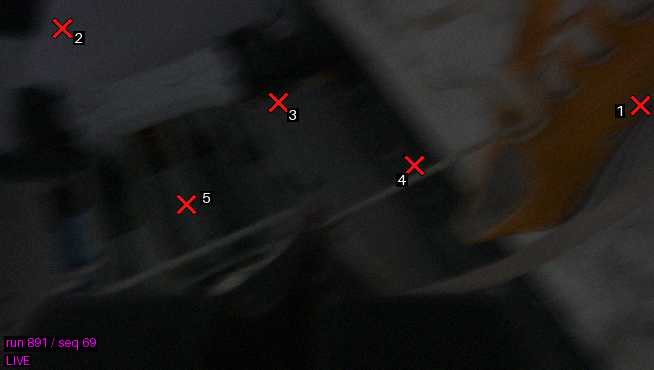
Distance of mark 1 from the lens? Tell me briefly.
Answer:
The estimated depth of mark 1 from the camera is 14 cm.
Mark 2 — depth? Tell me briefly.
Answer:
In camera coordinates, mark 2 has a depth of 56 cm.
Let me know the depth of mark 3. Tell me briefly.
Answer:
Looking through the camera, mark 3 is about 92 cm away.
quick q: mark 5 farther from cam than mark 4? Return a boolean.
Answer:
true
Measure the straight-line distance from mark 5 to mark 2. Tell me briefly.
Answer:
Mark 5 and mark 2 are 178 cm apart.
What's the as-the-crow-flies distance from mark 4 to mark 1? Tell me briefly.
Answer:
As the crow flies, mark 4 to mark 1 is 27 cm.
